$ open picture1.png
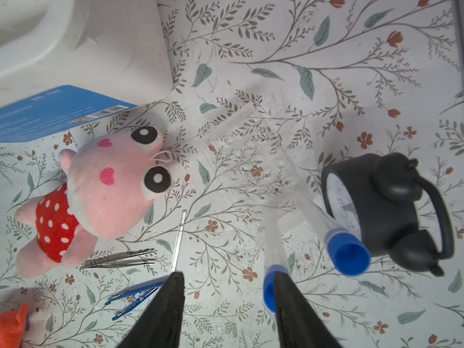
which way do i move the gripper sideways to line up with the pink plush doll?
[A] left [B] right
A
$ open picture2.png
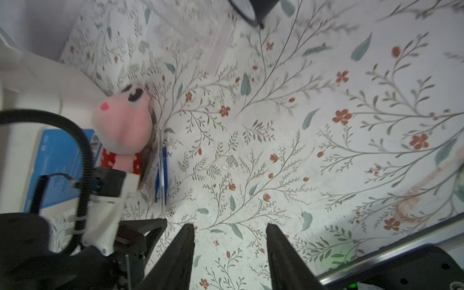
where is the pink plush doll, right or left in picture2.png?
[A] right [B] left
B
